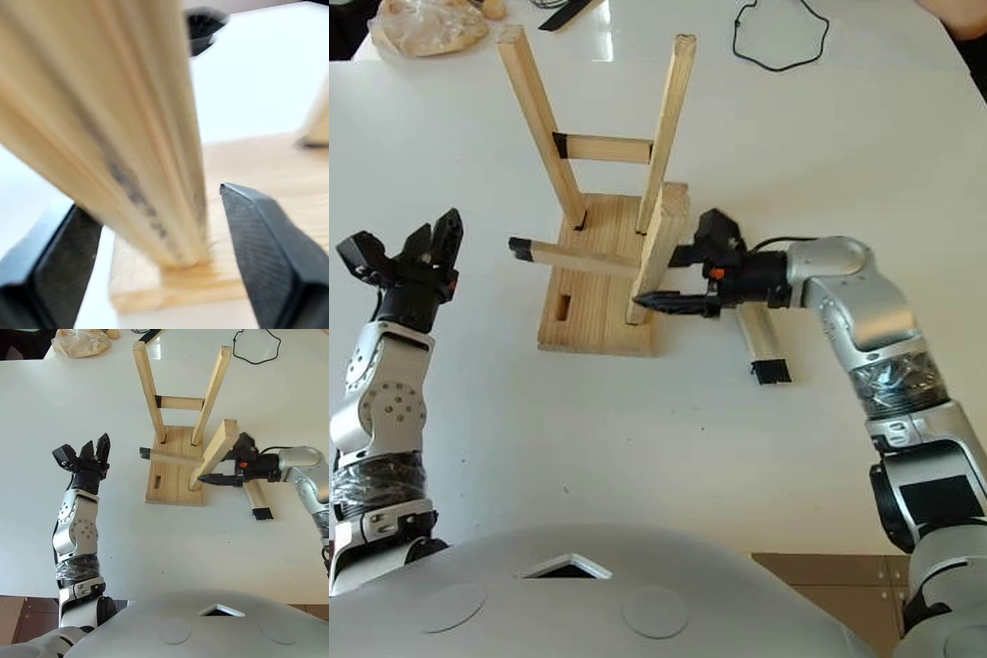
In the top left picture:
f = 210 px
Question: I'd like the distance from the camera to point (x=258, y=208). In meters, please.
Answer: Around 0.066 m.

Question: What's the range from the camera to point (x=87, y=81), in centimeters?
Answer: Around 5.2 cm.

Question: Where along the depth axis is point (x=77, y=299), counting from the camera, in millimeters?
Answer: Around 67 mm.

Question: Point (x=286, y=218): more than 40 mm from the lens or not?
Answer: Yes.

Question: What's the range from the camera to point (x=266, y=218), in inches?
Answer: Around 2.4 in.

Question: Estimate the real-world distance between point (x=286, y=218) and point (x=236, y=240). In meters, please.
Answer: Around 0.024 m.

